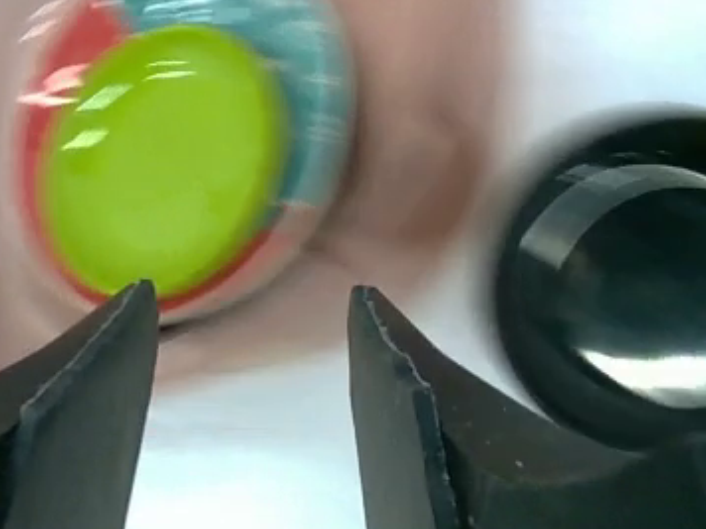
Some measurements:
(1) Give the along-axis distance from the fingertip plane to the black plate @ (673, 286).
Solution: 103mm.
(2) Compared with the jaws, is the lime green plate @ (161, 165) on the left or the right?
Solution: Left.
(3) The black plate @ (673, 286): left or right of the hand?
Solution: Right.
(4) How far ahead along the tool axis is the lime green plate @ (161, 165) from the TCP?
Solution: 189mm.
